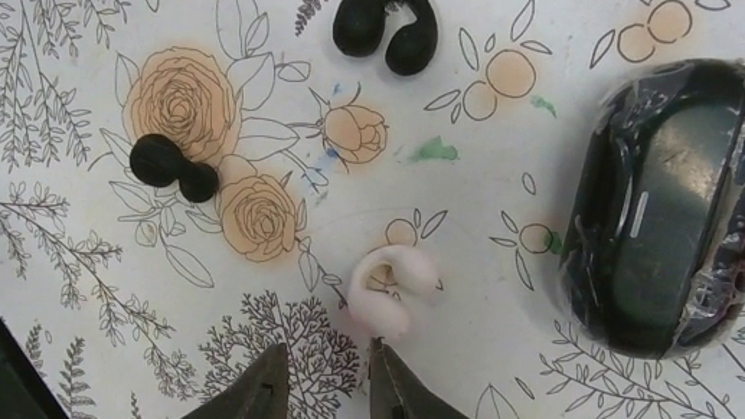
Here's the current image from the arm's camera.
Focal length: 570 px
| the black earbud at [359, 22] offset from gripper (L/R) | 0.8 cm right |
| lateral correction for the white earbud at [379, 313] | right |
